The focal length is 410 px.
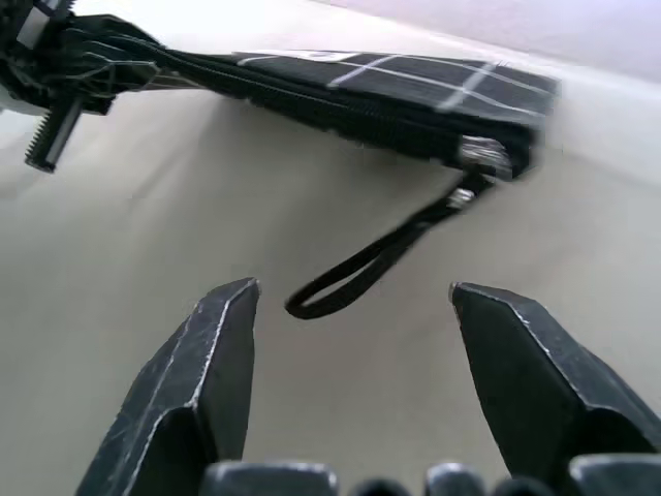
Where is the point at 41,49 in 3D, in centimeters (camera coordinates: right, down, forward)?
(-13.8, -9.6, 19.7)

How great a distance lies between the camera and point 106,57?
0.627ft

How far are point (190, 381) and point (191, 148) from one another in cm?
23.2

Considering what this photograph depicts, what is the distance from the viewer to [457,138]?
4.55 inches

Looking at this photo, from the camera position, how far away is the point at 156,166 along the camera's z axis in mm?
267

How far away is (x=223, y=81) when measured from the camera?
0.523ft

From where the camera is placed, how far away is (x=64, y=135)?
0.212 meters

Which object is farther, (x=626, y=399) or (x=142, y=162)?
(x=142, y=162)

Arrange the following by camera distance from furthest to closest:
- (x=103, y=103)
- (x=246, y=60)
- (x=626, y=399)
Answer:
(x=103, y=103) → (x=246, y=60) → (x=626, y=399)

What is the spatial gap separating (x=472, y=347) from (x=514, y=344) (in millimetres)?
20

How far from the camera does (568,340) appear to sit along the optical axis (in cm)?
6.7

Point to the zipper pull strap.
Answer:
(377, 260)

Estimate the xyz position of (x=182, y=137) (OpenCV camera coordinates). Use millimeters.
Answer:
(-96, -73, 273)

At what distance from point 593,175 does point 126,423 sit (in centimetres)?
19.7

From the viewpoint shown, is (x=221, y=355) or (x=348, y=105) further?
(x=348, y=105)

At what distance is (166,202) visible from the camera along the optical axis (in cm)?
24.8

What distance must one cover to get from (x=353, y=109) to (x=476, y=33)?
16.5 centimetres

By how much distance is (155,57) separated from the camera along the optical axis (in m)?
0.183
